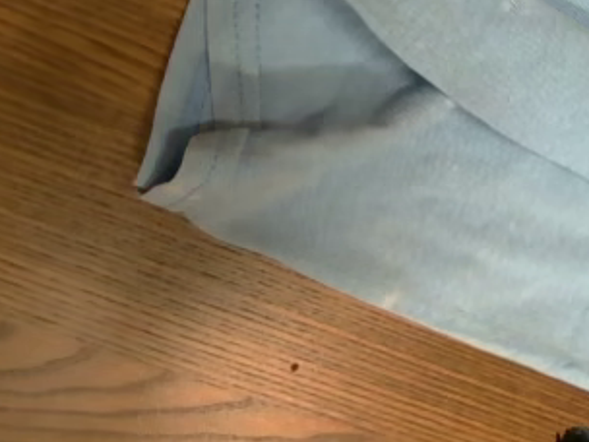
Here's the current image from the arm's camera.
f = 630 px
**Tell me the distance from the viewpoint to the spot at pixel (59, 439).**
9.5in or so.

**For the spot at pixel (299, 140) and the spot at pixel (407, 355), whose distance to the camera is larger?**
It's the spot at pixel (407, 355).

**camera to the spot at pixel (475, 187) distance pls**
8.2in or so.

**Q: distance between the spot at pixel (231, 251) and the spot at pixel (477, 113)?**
approx 3.6in

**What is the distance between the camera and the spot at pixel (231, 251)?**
Estimated at 8.4in.

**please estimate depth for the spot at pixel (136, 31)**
Looks like 7.4in.

